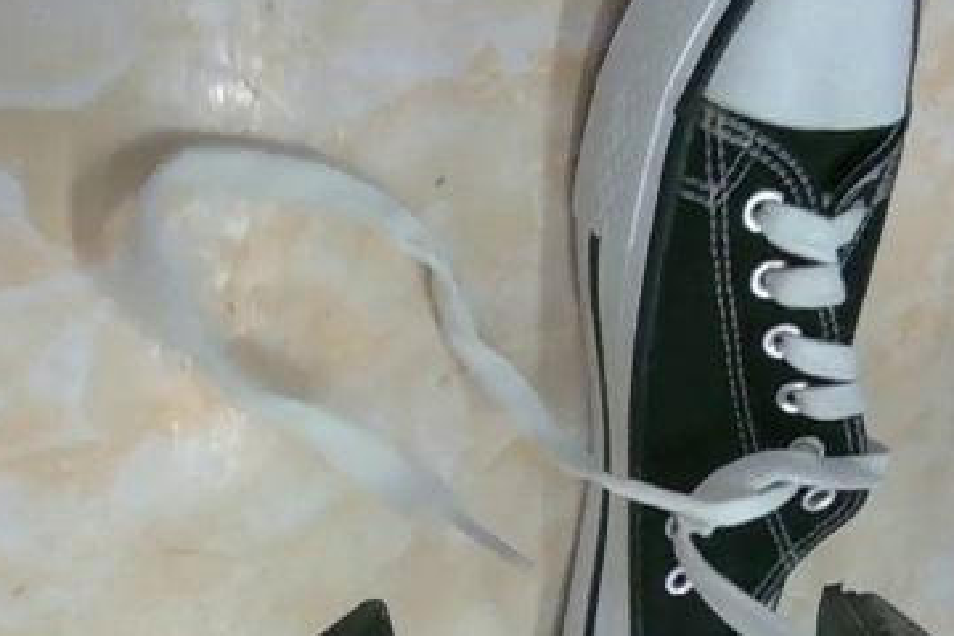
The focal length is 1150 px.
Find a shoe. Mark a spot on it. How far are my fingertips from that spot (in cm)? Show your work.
Where the fingertips would meet: at (620, 620), depth ≈ 14.9 cm
Shoe: at (745, 112), depth ≈ 23.5 cm
Ahead = object depth - fingertip depth = 23.5 - 14.9 = 8.6 cm
Right of the fingertips ≈ 2.6 cm
Down from the fingertips ≈ -9.3 cm
Total distance = √(ahead² + right² + down²) = √(8.6² + 2.6² + (-9.3)²) = 12.9 cm
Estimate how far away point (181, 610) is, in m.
0.244
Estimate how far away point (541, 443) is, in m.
0.292
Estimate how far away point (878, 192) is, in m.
0.283
